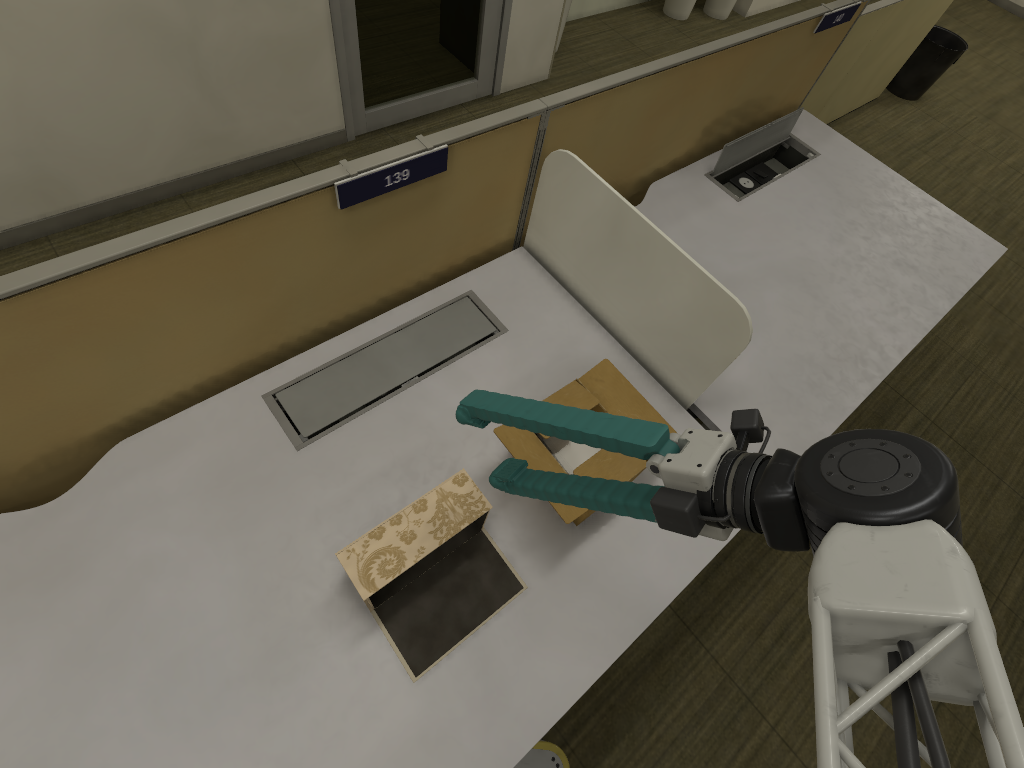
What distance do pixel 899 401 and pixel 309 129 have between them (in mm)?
2906

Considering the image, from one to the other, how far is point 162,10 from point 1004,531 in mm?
3578

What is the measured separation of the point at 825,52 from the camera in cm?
171.0

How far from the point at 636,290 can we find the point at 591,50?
3.051 m

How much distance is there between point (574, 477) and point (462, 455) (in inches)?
16.82

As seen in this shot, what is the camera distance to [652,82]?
119.6 centimetres

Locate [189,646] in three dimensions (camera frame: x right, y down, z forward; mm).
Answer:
(-482, 392, 766)

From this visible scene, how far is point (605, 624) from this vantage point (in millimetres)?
873

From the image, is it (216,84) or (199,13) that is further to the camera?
(216,84)

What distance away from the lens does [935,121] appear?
142.31 inches

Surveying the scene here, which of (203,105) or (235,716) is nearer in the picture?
(235,716)

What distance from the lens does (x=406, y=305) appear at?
1.149 meters

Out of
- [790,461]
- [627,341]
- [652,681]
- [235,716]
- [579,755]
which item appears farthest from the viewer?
[652,681]

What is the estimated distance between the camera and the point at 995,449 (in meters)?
2.180

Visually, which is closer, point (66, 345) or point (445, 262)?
point (66, 345)

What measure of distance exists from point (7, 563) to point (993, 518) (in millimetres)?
2927

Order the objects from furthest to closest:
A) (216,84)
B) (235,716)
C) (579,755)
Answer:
(216,84), (579,755), (235,716)

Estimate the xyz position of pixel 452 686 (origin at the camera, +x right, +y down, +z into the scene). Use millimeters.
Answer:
(-92, 468, 792)

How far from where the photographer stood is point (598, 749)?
1415mm

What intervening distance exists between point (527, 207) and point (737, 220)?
2.181 ft

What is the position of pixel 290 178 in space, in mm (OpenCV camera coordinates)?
(-1013, -939, 2344)

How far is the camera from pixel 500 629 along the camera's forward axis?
84.4 cm

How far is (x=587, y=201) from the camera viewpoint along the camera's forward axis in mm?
1057
